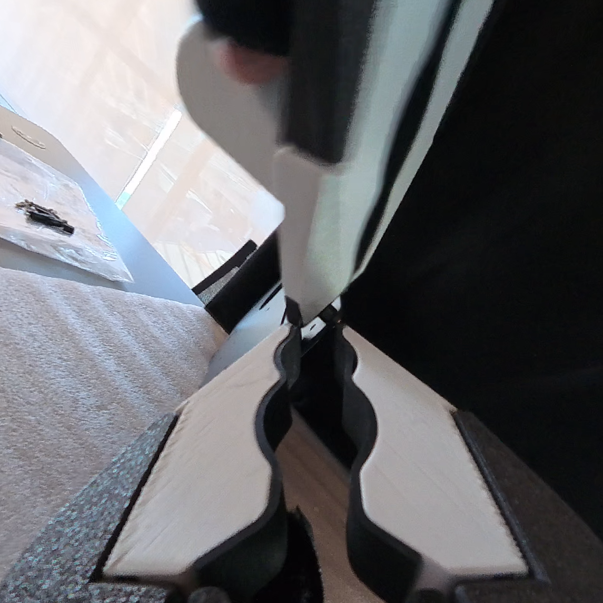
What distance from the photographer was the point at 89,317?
29.1 centimetres

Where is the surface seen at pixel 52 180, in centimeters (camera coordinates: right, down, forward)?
(-24.6, -11.3, 46.6)

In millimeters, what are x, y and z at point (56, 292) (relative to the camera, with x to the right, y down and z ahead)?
(-158, -2, 291)

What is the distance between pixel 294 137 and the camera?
9.0cm

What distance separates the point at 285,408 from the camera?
0.101 meters

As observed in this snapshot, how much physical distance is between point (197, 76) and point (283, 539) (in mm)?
106

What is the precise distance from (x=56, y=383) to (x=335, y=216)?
0.185m

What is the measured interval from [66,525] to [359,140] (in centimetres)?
8.7

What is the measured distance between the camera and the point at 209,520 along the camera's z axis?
0.217 feet

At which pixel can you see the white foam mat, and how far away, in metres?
(10, 354), 0.216 metres

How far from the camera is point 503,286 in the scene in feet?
0.936

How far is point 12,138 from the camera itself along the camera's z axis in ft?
1.674

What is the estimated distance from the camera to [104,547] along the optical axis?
6.3 cm

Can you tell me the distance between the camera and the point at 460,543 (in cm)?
6.0
